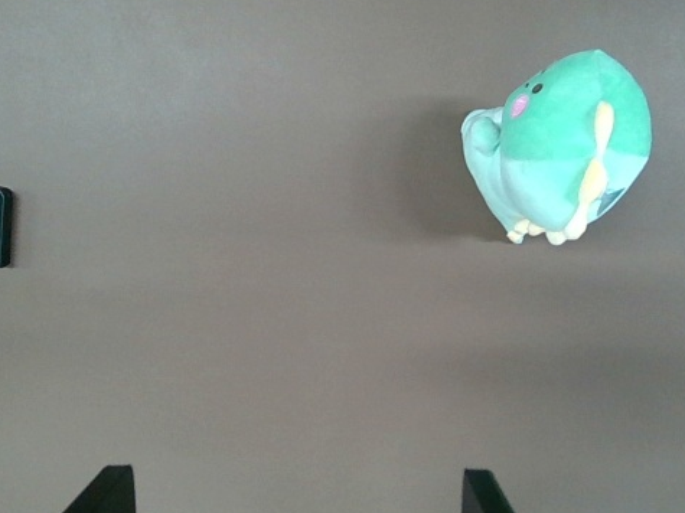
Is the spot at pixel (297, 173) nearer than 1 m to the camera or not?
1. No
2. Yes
2.
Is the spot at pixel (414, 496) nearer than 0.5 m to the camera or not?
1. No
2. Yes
1.
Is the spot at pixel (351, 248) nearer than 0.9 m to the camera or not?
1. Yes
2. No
1.
